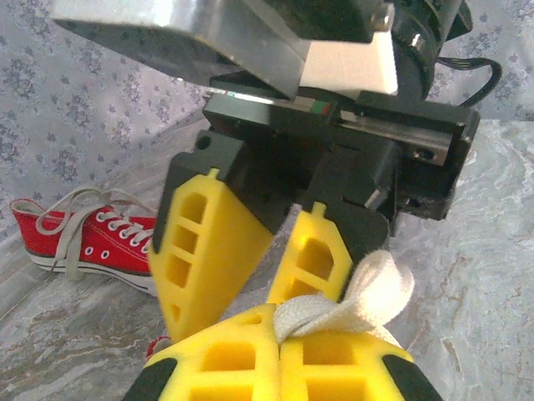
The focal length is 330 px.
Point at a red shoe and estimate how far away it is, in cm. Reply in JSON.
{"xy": [89, 240], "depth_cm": 31.7}
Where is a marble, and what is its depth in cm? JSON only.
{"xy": [75, 338], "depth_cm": 27.9}
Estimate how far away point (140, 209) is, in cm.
43.4
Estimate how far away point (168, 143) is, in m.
0.614
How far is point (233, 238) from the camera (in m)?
0.125
